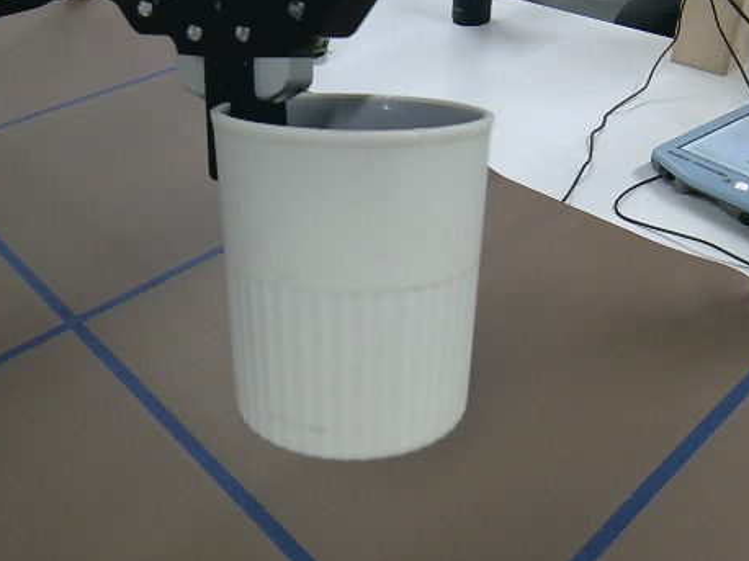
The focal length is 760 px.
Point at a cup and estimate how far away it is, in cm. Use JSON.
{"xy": [354, 200], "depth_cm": 22.6}
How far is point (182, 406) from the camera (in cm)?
51.7
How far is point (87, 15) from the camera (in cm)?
117.9
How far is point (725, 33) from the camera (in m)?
1.109
